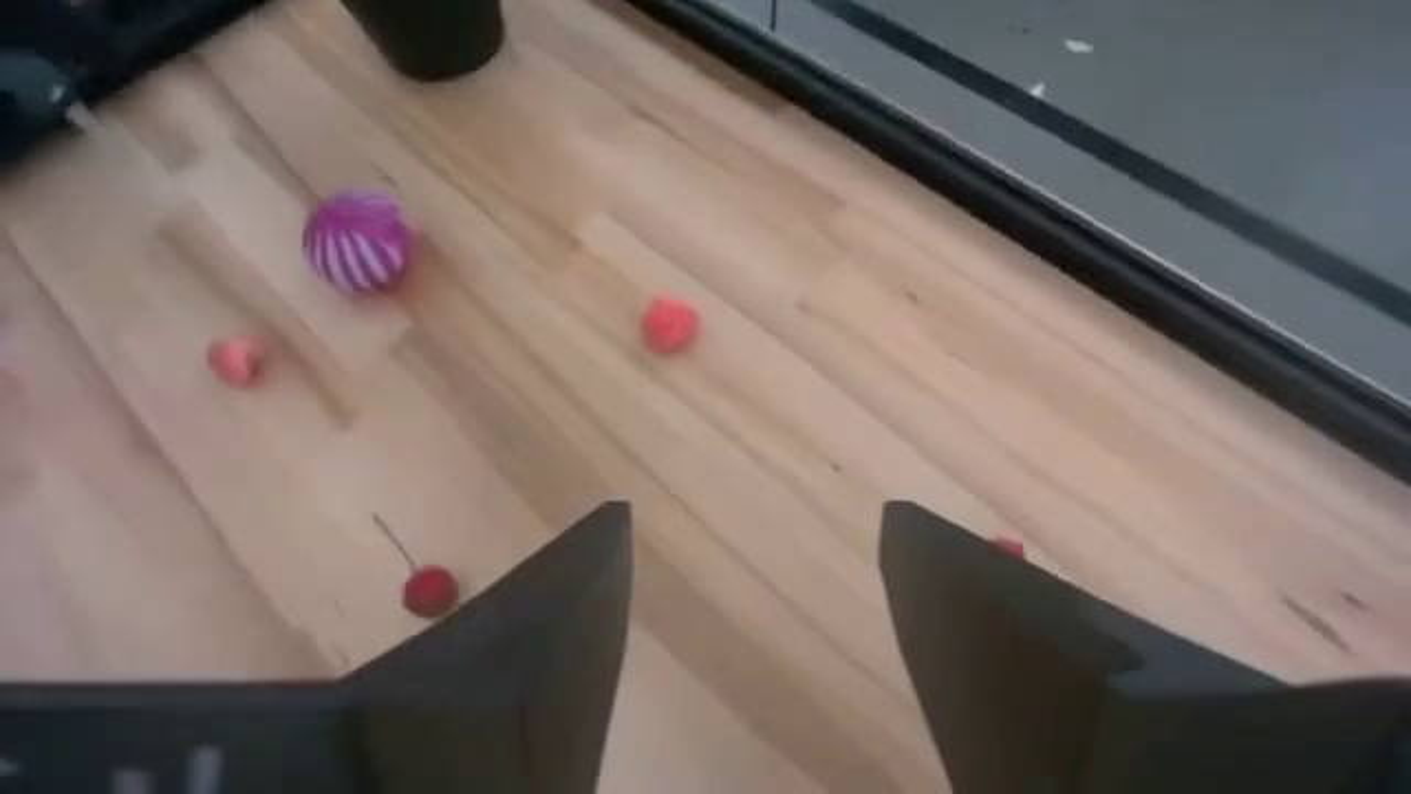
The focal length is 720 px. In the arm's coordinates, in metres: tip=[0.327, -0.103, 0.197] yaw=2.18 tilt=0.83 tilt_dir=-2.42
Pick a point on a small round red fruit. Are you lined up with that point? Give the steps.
Small round red fruit: pixel (428, 592)
Spot straight below the gripper: (787, 673)
Offset right in the image: about -0.152 m
Offset up in the image: about 0.032 m
Image right, in the arm's axes = (cos(yaw), sin(yaw)) = (cos(2.18), sin(2.18)) = (-0.572, 0.820)
Image up, in the arm's axes = (-sin(yaw), cos(yaw)) = (-0.820, -0.572)
Move = offset right * image right + offset up * image up = -0.152 * (-0.572, 0.820) + 0.032 * (-0.820, -0.572) = (0.061, -0.143) m
Goal = tip + move = (0.327, -0.103) + (0.061, -0.143) = (0.388, -0.246) m
Length of the move = sqrt(0.061^2 + (-0.143)^2) = 0.155 m
Lined up (within 0.02 m)? 0.155 >= 0.02, so no
